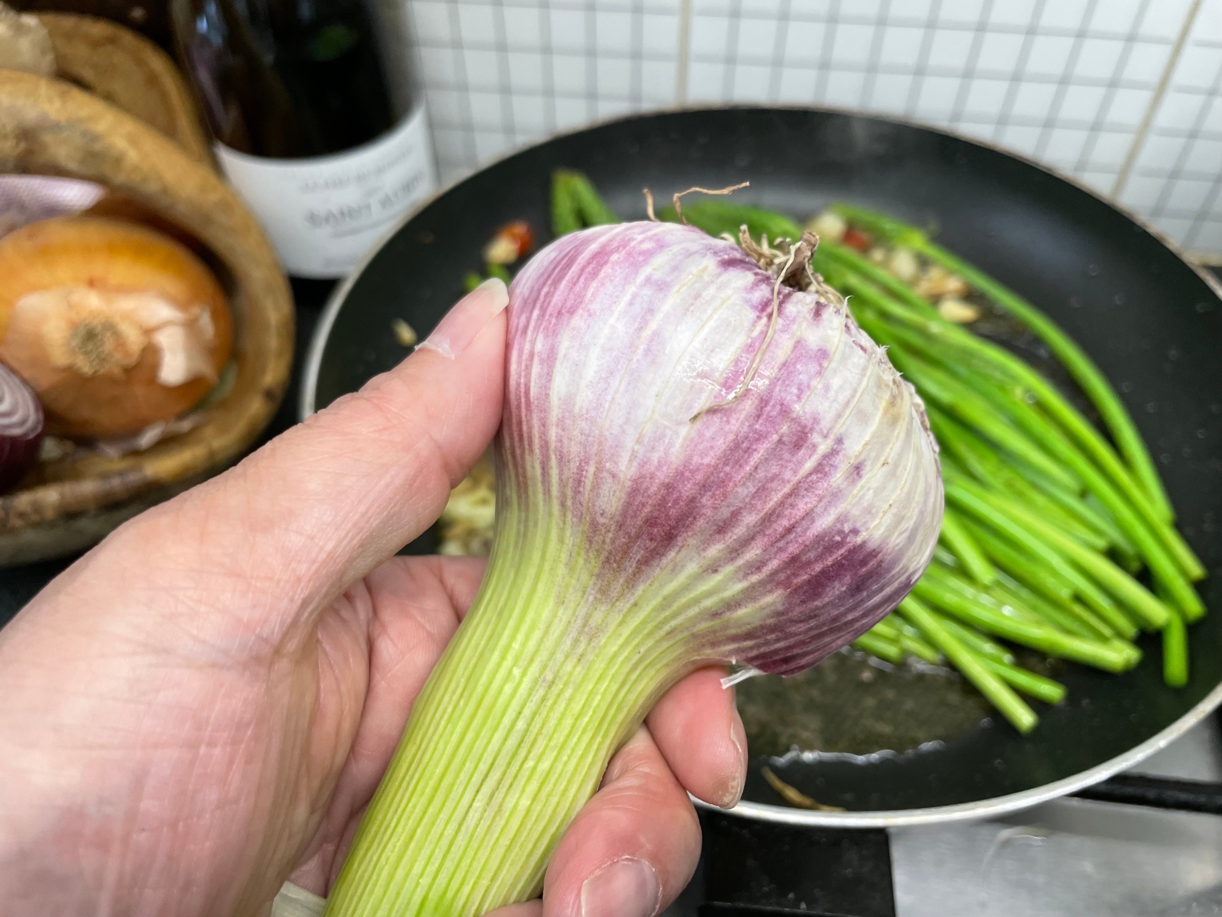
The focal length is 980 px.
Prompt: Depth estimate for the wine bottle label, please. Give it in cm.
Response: 37.3

